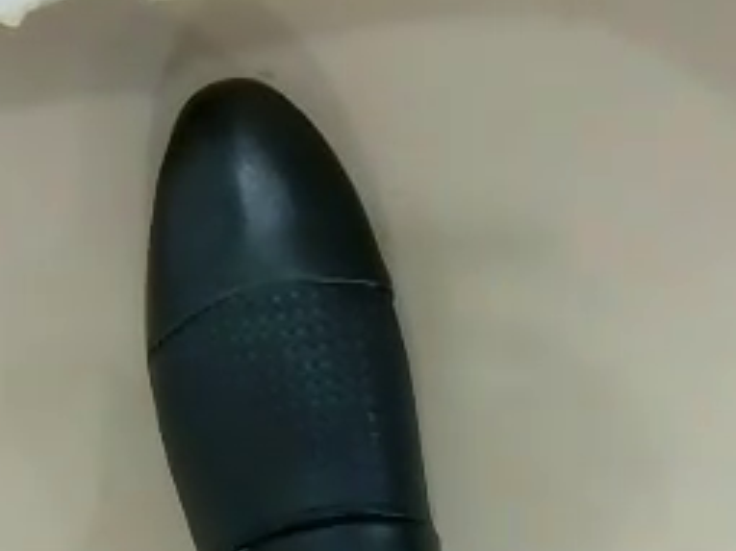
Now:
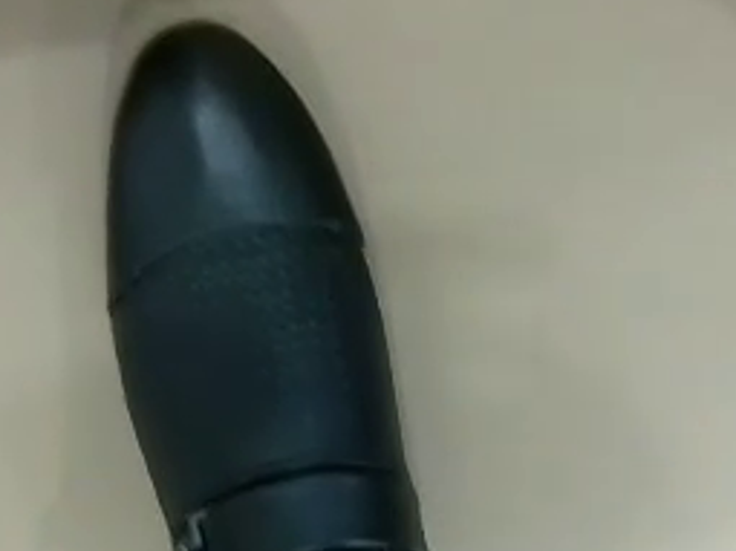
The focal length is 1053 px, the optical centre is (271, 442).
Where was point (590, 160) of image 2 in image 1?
[610, 221]
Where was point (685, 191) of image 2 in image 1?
[699, 253]
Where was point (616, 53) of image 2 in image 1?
[639, 119]
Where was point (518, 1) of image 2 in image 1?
[547, 67]
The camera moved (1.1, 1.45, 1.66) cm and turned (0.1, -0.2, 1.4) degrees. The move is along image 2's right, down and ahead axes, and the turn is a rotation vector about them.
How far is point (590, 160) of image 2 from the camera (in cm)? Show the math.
Match in image 1: (610, 221)
Lens distortion: too large to triangulate
Depth: about 32.1 cm
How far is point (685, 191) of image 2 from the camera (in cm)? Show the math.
Match in image 1: (699, 253)
Lens distortion: too large to triangulate
Depth: about 32.1 cm
